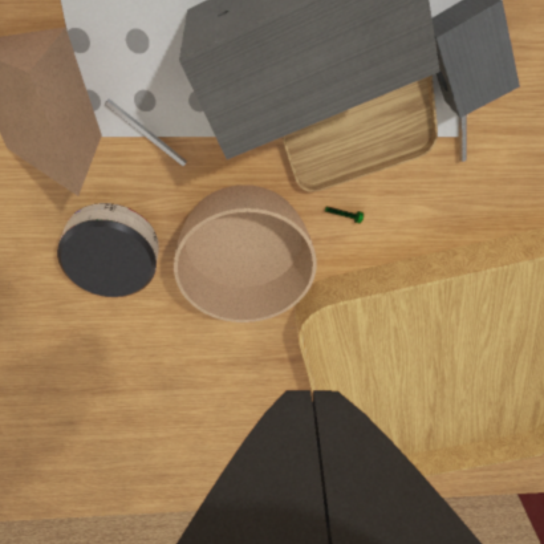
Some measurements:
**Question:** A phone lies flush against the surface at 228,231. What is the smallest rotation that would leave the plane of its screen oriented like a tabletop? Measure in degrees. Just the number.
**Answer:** 0

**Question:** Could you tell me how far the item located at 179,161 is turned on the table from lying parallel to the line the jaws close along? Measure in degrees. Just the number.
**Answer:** 45

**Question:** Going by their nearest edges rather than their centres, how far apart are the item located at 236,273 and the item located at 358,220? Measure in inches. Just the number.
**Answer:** 0.9

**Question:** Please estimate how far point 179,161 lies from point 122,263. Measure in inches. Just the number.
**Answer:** 4.0

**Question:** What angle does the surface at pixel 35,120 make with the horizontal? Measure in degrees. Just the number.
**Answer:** 51

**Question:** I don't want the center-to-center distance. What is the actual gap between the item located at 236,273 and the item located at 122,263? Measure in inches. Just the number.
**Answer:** 0.7

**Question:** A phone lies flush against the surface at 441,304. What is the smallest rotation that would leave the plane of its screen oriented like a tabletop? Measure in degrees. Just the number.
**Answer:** 0

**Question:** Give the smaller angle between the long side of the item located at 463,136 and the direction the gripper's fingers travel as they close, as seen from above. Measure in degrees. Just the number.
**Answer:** 75

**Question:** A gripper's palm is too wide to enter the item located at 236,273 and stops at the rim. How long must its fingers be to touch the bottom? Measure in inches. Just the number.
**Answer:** 1.7

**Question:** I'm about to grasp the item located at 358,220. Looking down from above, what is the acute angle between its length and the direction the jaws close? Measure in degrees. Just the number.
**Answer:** 18

